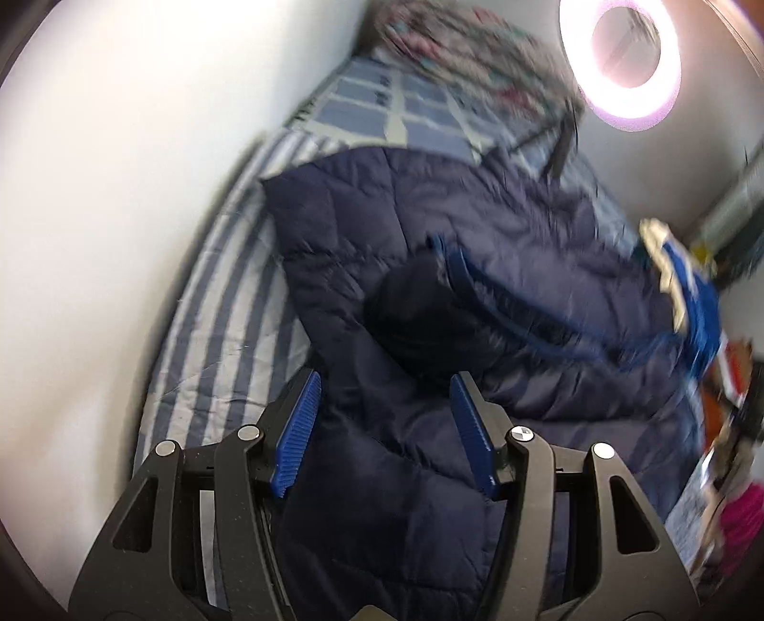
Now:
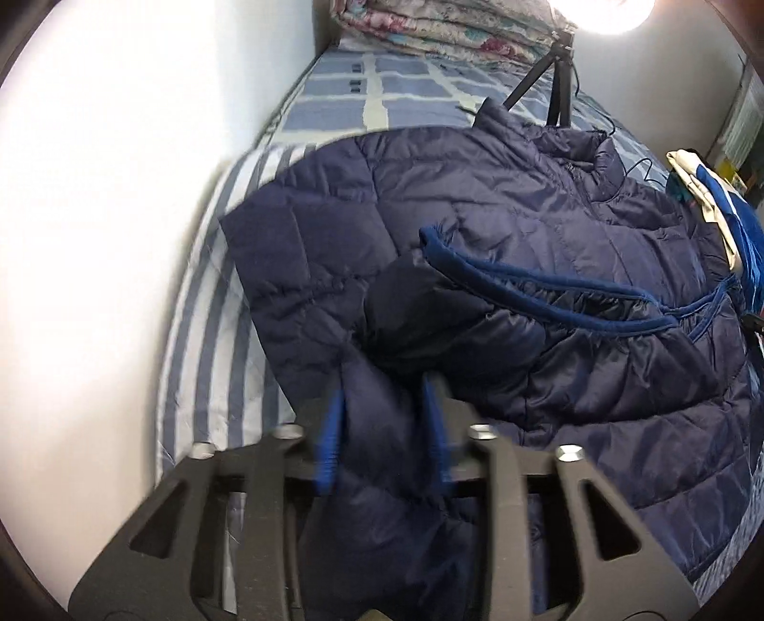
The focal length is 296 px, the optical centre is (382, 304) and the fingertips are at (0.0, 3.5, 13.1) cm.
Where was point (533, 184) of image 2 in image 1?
[516, 221]
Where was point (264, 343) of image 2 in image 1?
[293, 287]
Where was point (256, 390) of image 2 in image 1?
[272, 327]
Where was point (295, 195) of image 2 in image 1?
[330, 180]
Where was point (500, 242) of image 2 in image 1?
[484, 259]
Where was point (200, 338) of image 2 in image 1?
[227, 274]
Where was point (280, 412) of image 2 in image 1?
[291, 349]
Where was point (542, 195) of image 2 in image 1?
[521, 232]
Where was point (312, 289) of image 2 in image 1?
[340, 255]
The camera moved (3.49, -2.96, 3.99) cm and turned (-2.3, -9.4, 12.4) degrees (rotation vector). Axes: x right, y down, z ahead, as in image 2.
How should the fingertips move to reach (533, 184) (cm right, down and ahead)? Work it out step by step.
Same point in image 1: (516, 221)
Lens distortion: too large to triangulate
Depth by eye ≈ 24.0 cm
Right of the camera ≈ 14.5 cm
Down from the camera ≈ -11.5 cm
From the fingertips = (right, down, depth) - fingertips = (14.5, -11.5, 24.0) - (0.0, 3.5, 13.1) = (14.5, -15.0, 10.9) cm
Would closing now pinch that exact spot? no
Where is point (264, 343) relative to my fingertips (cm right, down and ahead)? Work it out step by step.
Same point in image 1: (293, 287)
Lens distortion: small
Without the rotation = (293, 287) rotated by (2.3, 9.4, -12.4) degrees = (341, 290)
Disparity in x = 341 - 264 = 77 px
Pixels from centre = 341 - 382 = -41 px
Depth = (focal length * move right - pixels from centre * move ahead) / disparity = (296 * 3.49 - (-41) * 3.99) / 77 = (1033.04 - (-163.59)) / 77 = 1196.63 / 77 = 15.5 cm
Right of the camera ≈ -6.6 cm
Down from the camera ≈ 2.2 cm
From the fingertips = (right, down, depth) - fingertips = (-6.6, 2.2, 15.5) - (0.0, 3.5, 13.1) = (-6.6, -1.3, 2.4) cm
Would closing now pinch that exact spot? no
